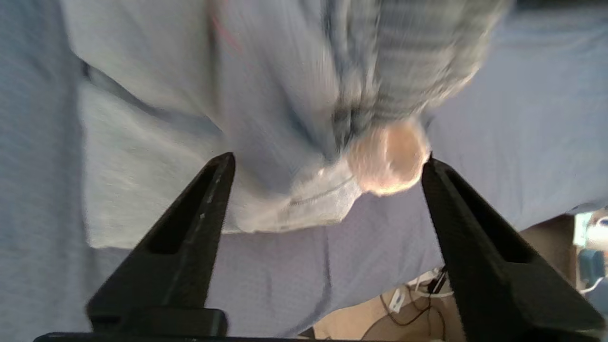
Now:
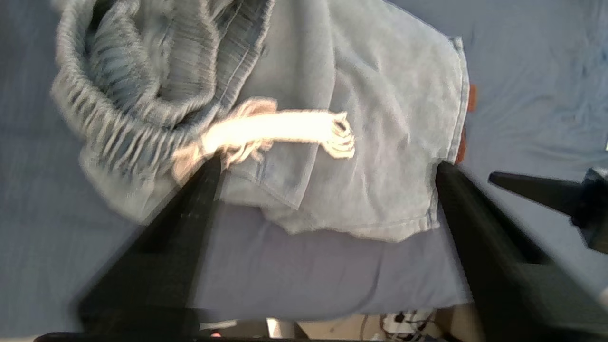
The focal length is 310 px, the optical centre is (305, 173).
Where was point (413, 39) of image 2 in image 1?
out of view
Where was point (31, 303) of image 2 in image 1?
out of view
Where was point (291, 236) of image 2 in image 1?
hidden
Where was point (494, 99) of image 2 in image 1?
out of view
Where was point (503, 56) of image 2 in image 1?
out of view
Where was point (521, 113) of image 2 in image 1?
out of view
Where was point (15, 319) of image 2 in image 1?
out of view
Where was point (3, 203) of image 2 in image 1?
out of view
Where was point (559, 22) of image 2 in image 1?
out of view
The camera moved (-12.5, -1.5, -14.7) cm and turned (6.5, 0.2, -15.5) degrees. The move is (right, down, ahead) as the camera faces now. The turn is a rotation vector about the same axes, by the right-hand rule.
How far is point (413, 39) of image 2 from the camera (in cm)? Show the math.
Same point in image 1: out of view, so can't triangulate
Estimated depth ≈ 38.4 cm
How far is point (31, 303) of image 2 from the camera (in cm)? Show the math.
Same point in image 1: out of view, so can't triangulate
Estimated depth ≈ 24.3 cm
